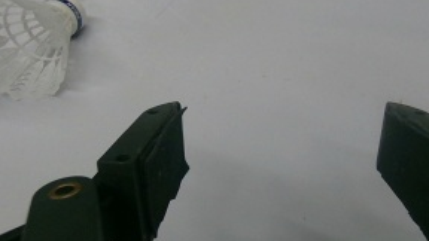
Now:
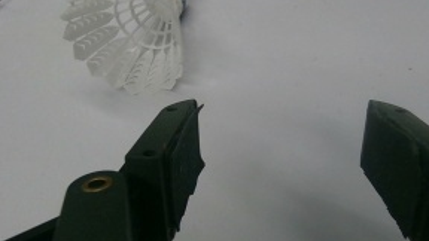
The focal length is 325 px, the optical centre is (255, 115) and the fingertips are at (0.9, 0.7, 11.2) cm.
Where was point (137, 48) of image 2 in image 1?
[27, 58]
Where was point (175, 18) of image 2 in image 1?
[65, 32]
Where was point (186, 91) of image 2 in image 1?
[70, 96]
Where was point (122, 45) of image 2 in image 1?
[11, 54]
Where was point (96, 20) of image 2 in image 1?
out of view
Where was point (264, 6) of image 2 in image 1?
[155, 27]
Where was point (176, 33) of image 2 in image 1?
[65, 45]
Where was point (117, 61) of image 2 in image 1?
[3, 69]
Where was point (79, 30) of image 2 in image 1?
out of view
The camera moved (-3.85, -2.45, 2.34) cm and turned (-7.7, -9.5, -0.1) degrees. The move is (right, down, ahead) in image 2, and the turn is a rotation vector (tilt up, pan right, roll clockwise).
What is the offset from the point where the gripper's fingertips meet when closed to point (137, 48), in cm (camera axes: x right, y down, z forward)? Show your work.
Match in image 1: (27, 58)
Lens distortion: small
With the camera's turn undone = (27, 58) rotated by (7.7, 9.5, 0.1) degrees = (94, 19)
Shift in x = 94 - 137 = -43 px
Pixels from centre = 94 - 255 = -161 px
Depth = (focal length * move right - pixels from centre * move ahead) / shift = (325 * (-3.85) - (-161) * 2.34) / (-43) = (-1251.25 - (-376.74)) / (-43) = -874.51 / (-43) = 20.3 cm
Right of the camera = (x - centre x) * depth / focal length = (137 - 255) * 20.3 / 325 = -7.4 cm
Down from the camera = (y - centre y) * depth / focal length = (48 - 115) * 20.3 / 325 = -4.2 cm
From the fingertips = (right, down, depth) - fingertips = (-7.4, -4.2, 20.3) - (0.9, 0.7, 11.2) = (-8.3, -4.9, 9.1) cm
If I closed now, would that point be between the fingertips? no
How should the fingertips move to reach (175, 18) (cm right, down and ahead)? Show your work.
Match in image 1: (65, 32)
Lens distortion: small
With the camera's turn undone = (65, 32) rotated by (7.7, 9.5, 0.1) degrees = (125, -8)
Shift in x = 125 - 175 = -50 px
Pixels from centre = 125 - 255 = -130 px
Depth = (focal length * move right - pixels from centre * move ahead) / shift = (325 * (-3.85) - (-130) * 2.34) / (-50) = (-1251.25 - (-304.2)) / (-50) = -947.05 / (-50) = 18.9 cm
Right of the camera = (x - centre x) * depth / focal length = (175 - 255) * 18.9 / 325 = -4.7 cm
Down from the camera = (y - centre y) * depth / focal length = (18 - 115) * 18.9 / 325 = -5.6 cm
From the fingertips = (right, down, depth) - fingertips = (-4.7, -5.6, 18.9) - (0.9, 0.7, 11.2) = (-5.6, -6.3, 7.7) cm
If I closed now, would that point be between the fingertips? no
